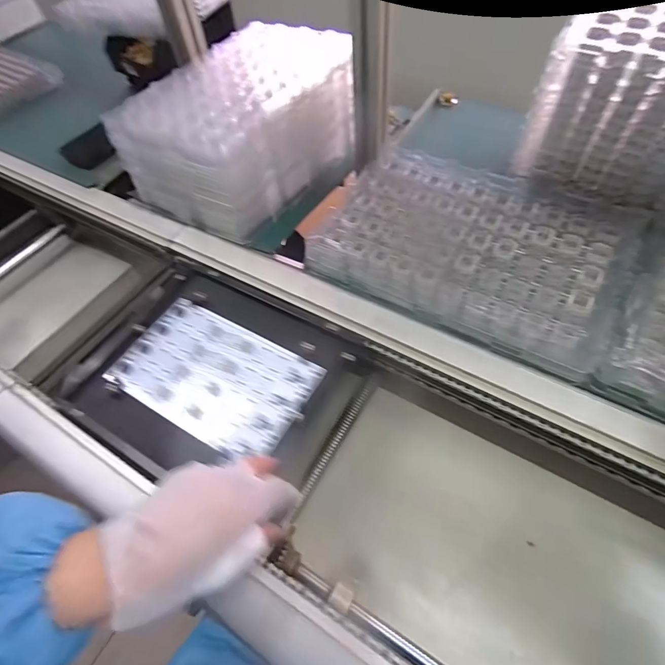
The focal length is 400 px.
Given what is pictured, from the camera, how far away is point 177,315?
49.4 cm

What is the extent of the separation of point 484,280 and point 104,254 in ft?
2.352

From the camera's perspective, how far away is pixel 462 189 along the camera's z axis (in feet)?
1.643

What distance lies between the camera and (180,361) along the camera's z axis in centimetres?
45.9

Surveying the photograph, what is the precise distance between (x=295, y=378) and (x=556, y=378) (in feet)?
0.879

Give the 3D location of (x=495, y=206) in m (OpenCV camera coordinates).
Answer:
(0.197, -0.152, 0.480)

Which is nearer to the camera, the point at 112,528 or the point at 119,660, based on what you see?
the point at 112,528

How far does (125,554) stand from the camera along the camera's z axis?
24.6cm

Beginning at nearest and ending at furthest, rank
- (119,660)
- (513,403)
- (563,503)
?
(513,403) < (563,503) < (119,660)

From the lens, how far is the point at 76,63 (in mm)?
911

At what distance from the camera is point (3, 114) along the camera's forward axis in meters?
0.836

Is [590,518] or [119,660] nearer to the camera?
[590,518]

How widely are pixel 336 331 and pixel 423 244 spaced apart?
146mm

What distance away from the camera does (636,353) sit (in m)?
0.372

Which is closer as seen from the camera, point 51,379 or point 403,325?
point 403,325

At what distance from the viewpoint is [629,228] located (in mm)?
443

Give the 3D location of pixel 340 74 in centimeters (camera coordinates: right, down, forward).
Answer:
(1.2, -38.1, 58.8)

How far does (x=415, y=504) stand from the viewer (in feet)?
1.456

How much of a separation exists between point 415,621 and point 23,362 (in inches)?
25.26

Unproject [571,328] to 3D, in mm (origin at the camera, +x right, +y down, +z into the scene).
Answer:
(238, -4, 396)

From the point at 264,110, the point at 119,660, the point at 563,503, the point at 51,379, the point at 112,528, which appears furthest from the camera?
the point at 119,660

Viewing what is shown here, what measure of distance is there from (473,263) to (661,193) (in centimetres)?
26.0

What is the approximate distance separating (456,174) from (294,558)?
492 mm
